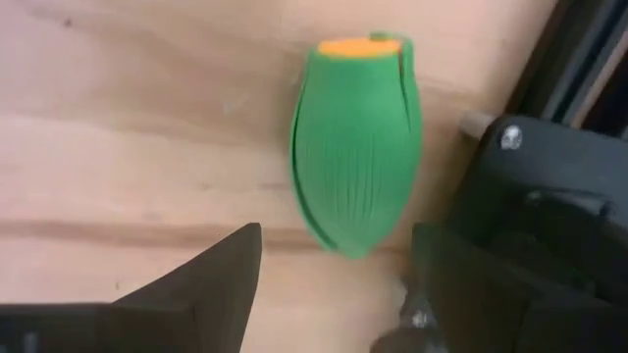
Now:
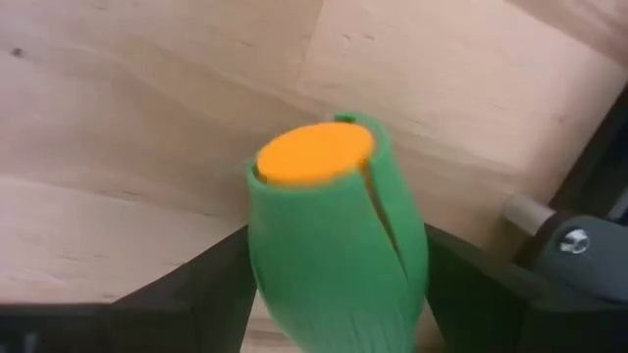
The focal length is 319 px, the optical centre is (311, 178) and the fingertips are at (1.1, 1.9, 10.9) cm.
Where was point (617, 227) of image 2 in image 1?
[545, 124]
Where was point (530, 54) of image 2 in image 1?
out of view
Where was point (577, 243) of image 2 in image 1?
[513, 139]
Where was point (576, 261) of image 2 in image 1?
[514, 157]
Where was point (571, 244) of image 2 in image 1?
[508, 141]
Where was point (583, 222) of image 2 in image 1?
[516, 121]
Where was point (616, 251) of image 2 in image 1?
[547, 146]
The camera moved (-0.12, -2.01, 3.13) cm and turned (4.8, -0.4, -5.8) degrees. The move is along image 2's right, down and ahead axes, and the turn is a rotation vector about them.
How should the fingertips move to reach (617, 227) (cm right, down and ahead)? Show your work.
In image 1: (545, 124)
Lens distortion: small
Corrected for the turn = (545, 124) rotated by (-4.8, 0.4, 5.8) degrees = (550, 175)
Disparity in x = 550 - 617 = -67 px
Pixels from centre = 550 - 311 = 239 px
Depth = (focal length * move right - pixels from centre * move ahead) / disparity = (319 * (-0.12) - 239 * 3.13) / (-67) = (-38.28 - 748.07) / (-67) = -786.35 / (-67) = 11.7 cm
Right of the camera ~ 11.4 cm
Down from the camera ~ 1.8 cm
From the fingertips = (right, down, depth) - fingertips = (11.4, 1.8, 11.7) - (1.1, 1.9, 10.9) = (10.3, -0.1, 0.8) cm
Is that point where the fingertips would close? no
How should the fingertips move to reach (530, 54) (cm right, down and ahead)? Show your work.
In image 1: out of view, so can't triangulate
Estimated depth ~ 11.8 cm
Right of the camera ~ 8.2 cm
Down from the camera ~ -4.7 cm
From the fingertips = (right, down, depth) - fingertips = (8.2, -4.7, 11.8) - (1.1, 1.9, 10.9) = (7.1, -6.6, 0.9) cm
Is that point where the fingertips would close? no
